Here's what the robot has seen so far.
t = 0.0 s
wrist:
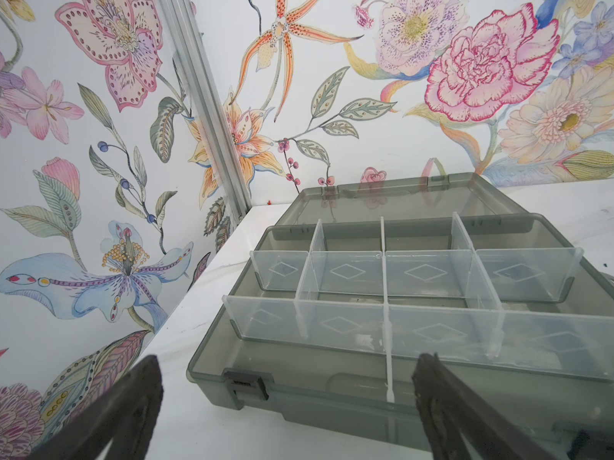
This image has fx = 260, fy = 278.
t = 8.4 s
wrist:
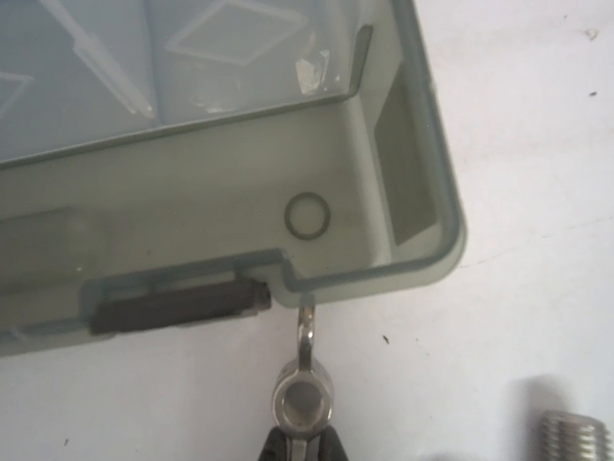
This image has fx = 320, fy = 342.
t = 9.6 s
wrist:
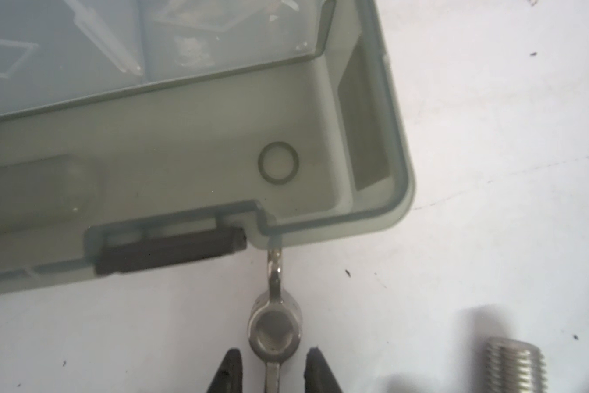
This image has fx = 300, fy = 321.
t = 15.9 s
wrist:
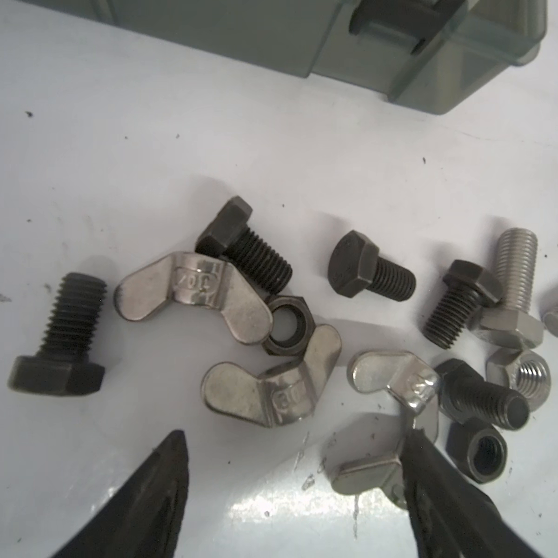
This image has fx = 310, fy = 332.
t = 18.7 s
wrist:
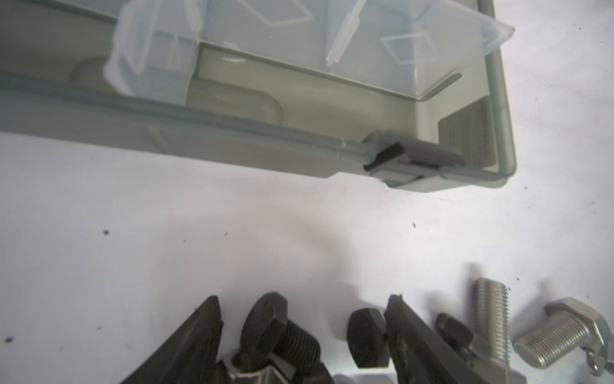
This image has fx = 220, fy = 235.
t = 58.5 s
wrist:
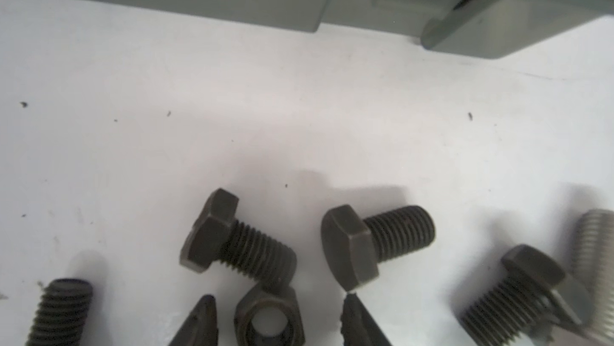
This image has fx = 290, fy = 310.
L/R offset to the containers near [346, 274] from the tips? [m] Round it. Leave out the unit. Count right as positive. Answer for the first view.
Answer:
+0.06
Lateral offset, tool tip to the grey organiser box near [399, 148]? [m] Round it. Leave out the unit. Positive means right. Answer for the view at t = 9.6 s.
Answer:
+0.03
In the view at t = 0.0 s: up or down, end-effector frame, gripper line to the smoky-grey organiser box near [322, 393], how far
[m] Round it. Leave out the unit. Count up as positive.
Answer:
-0.08
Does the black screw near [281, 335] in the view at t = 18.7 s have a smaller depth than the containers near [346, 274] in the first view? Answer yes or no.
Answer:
Yes.
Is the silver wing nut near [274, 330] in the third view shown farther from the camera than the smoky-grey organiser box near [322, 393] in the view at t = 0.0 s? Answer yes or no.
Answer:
No.
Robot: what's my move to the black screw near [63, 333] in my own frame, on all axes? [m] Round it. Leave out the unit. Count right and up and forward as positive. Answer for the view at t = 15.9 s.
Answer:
[-0.07, +0.03, +0.02]
